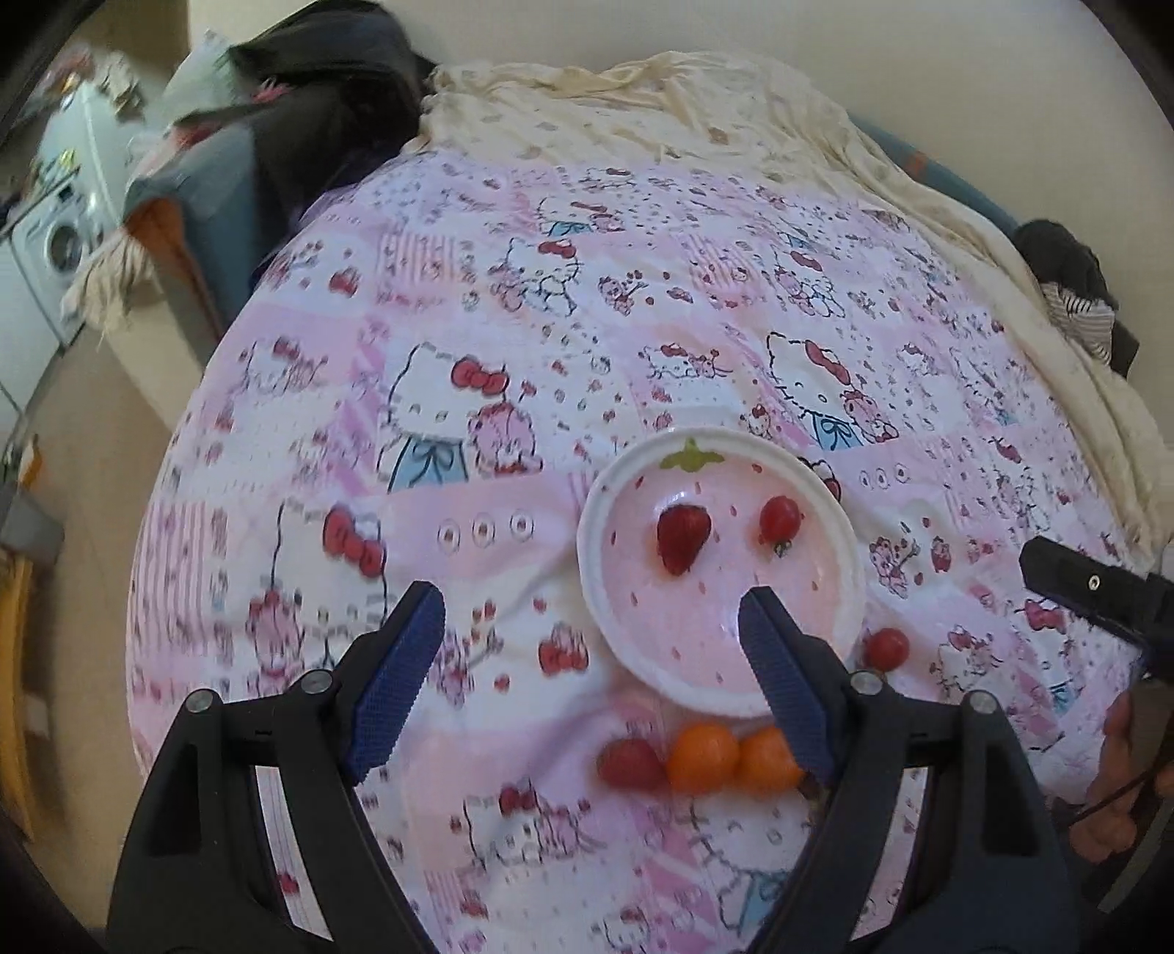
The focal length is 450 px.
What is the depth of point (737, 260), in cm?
47.2
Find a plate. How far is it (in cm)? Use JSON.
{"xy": [670, 627], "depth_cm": 26.1}
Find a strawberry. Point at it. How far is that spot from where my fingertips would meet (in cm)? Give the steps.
Where the fingertips would meet: at (589, 589), depth ≈ 13.1 cm
Strawberry: at (682, 528), depth ≈ 27.2 cm
Forward = object depth - fingertip depth = 27.2 - 13.1 = 14.1 cm
Right of the fingertips ≈ 5.7 cm
Down from the fingertips ≈ 0.0 cm
Straight-line distance = √(forward² + right² + down²) = √(14.1² + 5.7² + 0.0²) = 15.2 cm
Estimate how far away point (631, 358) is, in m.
0.368
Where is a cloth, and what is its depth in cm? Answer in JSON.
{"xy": [519, 316], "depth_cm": 37.6}
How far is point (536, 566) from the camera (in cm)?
26.0
